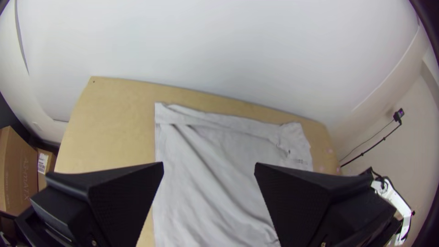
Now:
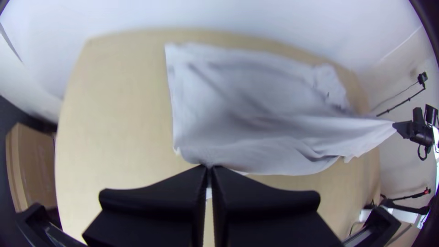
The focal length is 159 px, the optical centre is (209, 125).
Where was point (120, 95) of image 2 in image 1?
[115, 140]
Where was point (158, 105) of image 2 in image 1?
[145, 154]
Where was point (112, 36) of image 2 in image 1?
[112, 83]
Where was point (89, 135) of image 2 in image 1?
[87, 166]
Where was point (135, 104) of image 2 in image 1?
[127, 150]
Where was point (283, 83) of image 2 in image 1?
[248, 142]
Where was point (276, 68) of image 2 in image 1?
[244, 130]
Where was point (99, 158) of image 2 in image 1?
hidden
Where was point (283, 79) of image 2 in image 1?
[248, 139]
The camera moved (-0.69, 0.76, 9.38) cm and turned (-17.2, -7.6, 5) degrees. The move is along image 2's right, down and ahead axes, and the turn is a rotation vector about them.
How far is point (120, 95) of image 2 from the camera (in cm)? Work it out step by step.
Same point in image 1: (115, 140)
Lens distortion: too large to triangulate
Estimated depth: about 28.6 cm
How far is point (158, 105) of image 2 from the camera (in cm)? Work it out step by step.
Same point in image 1: (145, 154)
Lens distortion: too large to triangulate
Estimated depth: about 29.6 cm
